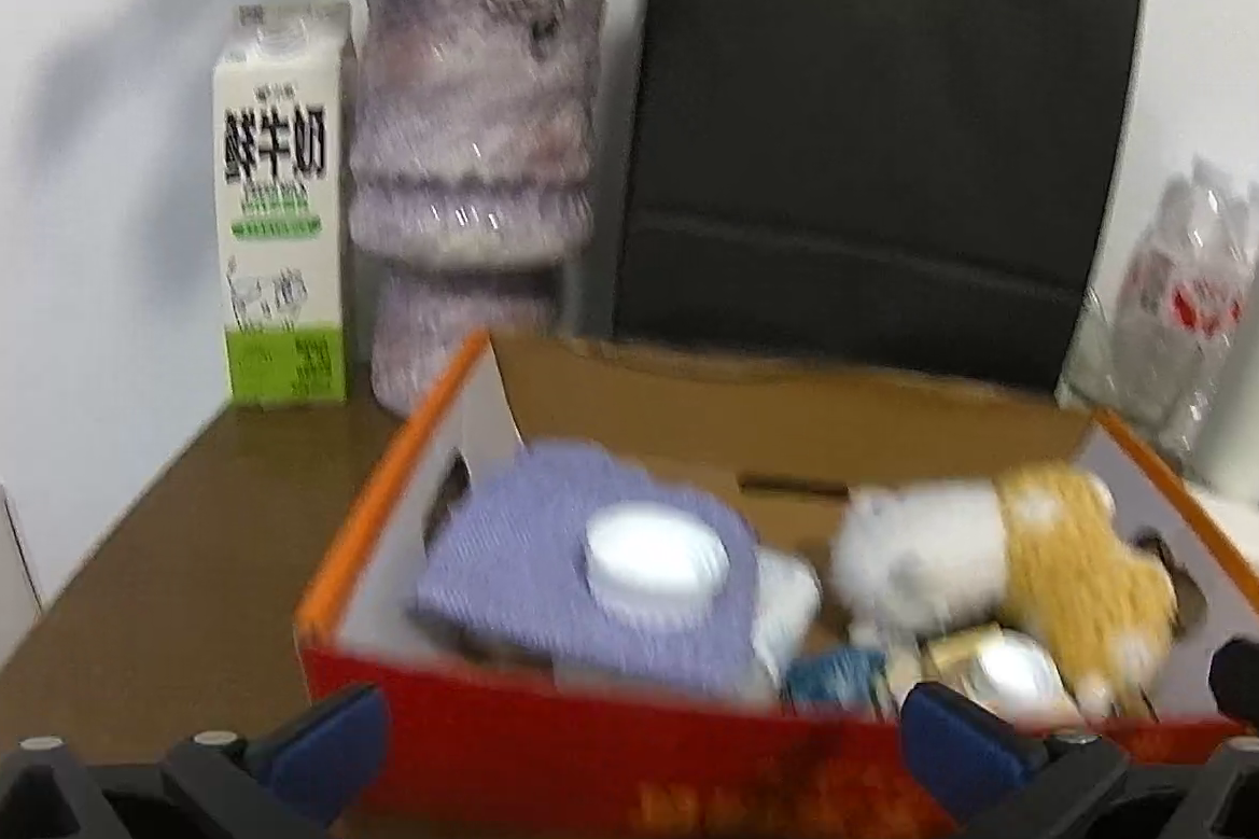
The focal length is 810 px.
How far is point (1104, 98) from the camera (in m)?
0.330
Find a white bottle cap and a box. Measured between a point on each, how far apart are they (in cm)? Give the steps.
White bottle cap: at (656, 564), depth ≈ 23.1 cm
Box: at (279, 155), depth ≈ 37.0 cm
Offset in the image plane ≈ 28.1 cm
Depth offset = 37.0 − 23.1 = 13.9 cm
Distance = √(offset in the image plane² + depth offset²) = √(28.1² + 13.9²) = 31.3 cm
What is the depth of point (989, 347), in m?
0.406
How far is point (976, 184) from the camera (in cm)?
36.9
